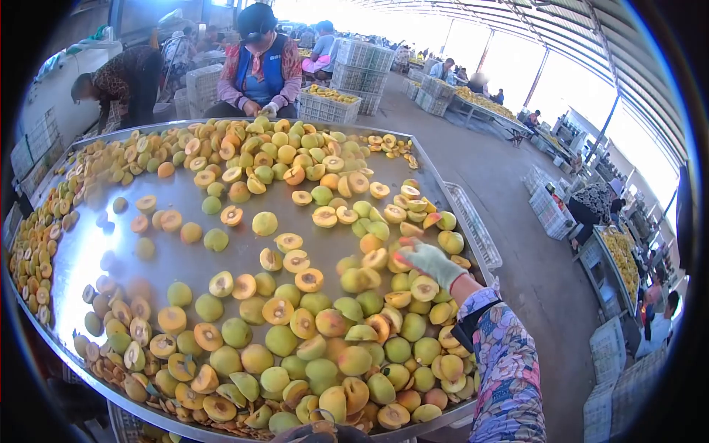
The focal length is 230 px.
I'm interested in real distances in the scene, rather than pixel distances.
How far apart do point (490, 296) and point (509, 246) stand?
1.343 metres

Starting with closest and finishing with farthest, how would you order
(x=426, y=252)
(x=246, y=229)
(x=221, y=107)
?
(x=426, y=252), (x=246, y=229), (x=221, y=107)

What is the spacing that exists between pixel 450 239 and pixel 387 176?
0.331 m

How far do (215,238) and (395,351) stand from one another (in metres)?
0.463

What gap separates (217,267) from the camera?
17.59 inches

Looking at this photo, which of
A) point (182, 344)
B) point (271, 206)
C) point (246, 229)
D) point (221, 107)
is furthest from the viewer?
point (221, 107)

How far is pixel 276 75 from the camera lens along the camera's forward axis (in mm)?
925

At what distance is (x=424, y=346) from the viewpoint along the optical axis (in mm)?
391

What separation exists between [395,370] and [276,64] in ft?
4.217

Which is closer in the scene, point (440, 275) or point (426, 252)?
point (440, 275)

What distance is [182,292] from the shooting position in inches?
13.57

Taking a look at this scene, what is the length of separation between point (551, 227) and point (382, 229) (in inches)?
85.15

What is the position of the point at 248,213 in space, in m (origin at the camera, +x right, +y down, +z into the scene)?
(-0.278, -0.015, 0.579)

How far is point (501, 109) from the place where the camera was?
3434 millimetres

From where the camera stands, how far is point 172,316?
29.8 centimetres

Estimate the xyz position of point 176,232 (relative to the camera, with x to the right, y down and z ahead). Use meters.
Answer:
(-0.438, 0.032, 0.450)

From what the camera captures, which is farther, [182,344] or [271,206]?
[271,206]

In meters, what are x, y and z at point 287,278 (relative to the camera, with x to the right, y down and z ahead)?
(-0.138, 0.130, 0.478)

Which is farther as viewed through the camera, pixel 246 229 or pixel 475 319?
pixel 246 229

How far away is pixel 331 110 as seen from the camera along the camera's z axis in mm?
1750

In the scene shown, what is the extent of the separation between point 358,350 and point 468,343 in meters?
0.203

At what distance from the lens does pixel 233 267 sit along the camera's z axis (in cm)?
45.7

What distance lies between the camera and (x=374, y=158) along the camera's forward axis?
34.81 inches
